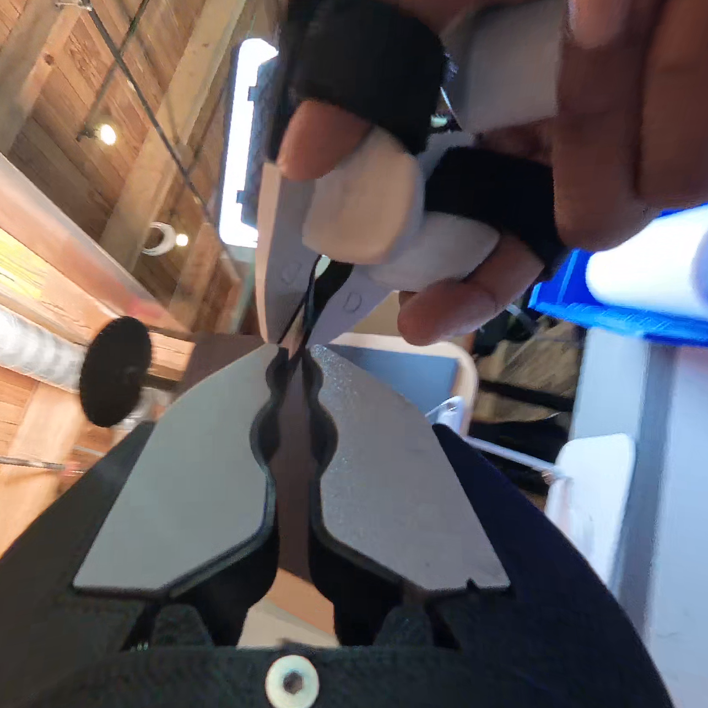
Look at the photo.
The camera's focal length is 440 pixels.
> How far is the spot at [0, 500] located from the spot at [377, 574], in centimetres?
371.4 cm
> Depth of the spot at [346, 436] from the viewer, in centimetres?
9.1 cm
> distance camera the spot at [0, 500]
Report lengths in centimetres.
268.3 cm
> What depth does the camera see the spot at [377, 574] at, in centimetres?
6.5 cm
> What's the range from the camera to the spot at [434, 448], in centimetres?
9.1 cm
